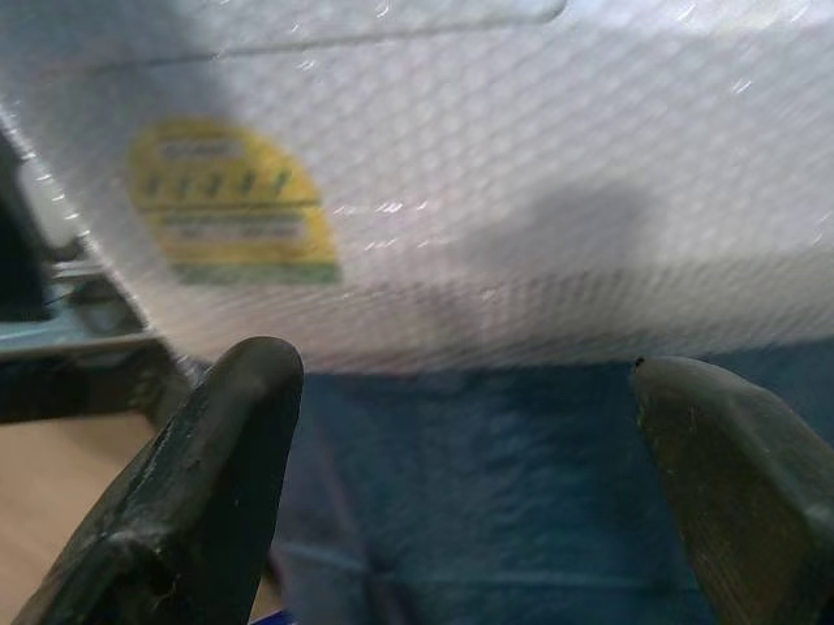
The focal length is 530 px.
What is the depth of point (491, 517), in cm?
34.8
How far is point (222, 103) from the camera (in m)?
0.182
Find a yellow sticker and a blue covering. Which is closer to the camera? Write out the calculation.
Yellow sticker: pixel (227, 203), depth ≈ 21.1 cm
Blue covering: pixel (497, 495), depth ≈ 33.7 cm
Compare the depths: 21.1 < 33.7
Answer: yellow sticker
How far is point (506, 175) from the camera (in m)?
0.197
